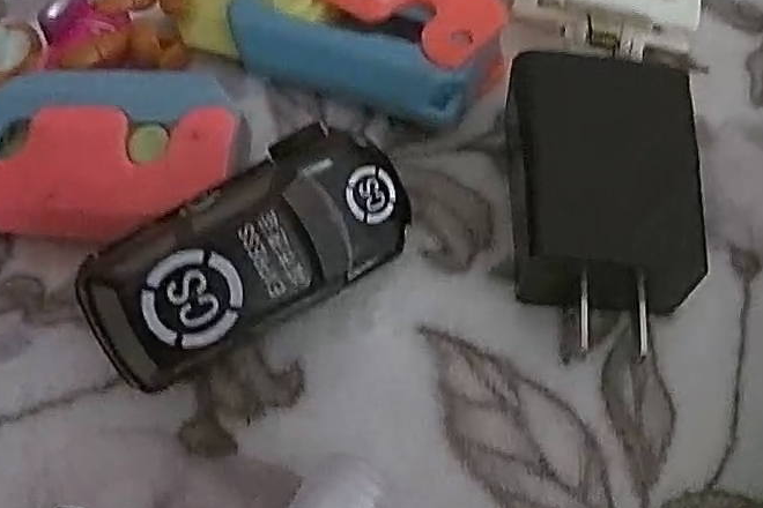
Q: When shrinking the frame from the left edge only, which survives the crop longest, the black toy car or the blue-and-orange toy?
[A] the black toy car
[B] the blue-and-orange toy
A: B
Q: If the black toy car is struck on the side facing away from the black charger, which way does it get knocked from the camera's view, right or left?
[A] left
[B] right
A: B
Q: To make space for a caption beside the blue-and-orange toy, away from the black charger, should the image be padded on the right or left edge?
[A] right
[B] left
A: B
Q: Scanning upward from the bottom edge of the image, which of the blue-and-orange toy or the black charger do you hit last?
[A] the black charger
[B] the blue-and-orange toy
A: B
